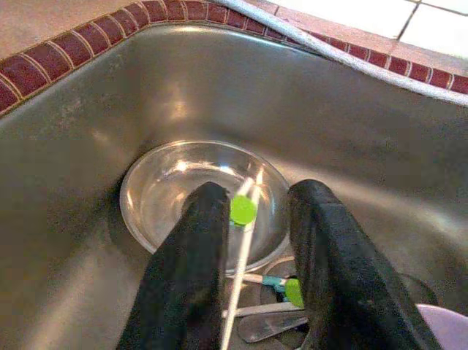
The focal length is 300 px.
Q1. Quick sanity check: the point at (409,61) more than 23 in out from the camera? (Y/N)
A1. N

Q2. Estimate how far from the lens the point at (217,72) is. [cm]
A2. Close to 27.8 cm.

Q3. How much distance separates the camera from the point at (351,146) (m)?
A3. 0.307 m from the camera.

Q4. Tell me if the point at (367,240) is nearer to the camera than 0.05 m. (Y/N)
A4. N

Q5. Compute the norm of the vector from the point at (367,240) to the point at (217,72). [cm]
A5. I'd say 24.2 cm.

